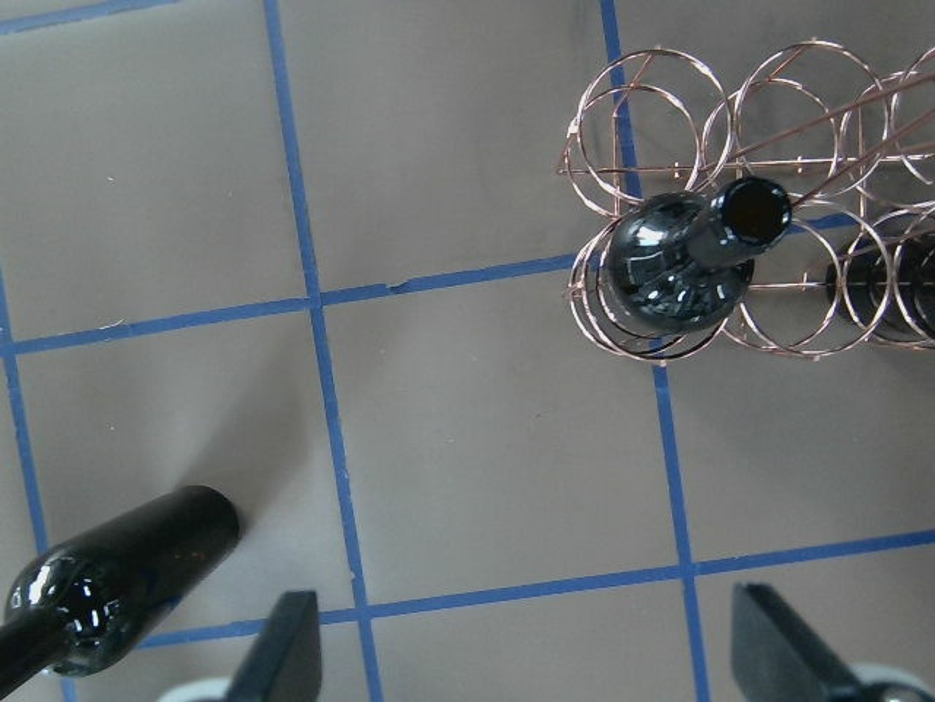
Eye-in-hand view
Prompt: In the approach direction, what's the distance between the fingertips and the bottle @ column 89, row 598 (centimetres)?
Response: roughly 18.4 centimetres

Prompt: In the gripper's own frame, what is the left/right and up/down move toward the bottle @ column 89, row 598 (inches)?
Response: left: 8.3 inches, then down: 3.5 inches

